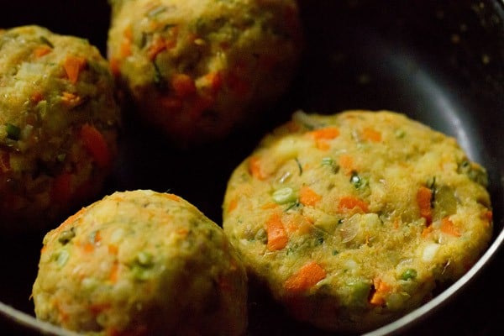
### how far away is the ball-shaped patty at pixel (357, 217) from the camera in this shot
about 22.2 centimeters

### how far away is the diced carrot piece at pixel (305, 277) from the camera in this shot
about 21.3 centimeters

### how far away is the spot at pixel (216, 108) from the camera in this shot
about 24.1 centimeters

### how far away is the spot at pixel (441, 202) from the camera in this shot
about 22.9 centimeters

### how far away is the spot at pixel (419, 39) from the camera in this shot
about 28.5 centimeters

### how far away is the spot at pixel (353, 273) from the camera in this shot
about 21.3 centimeters

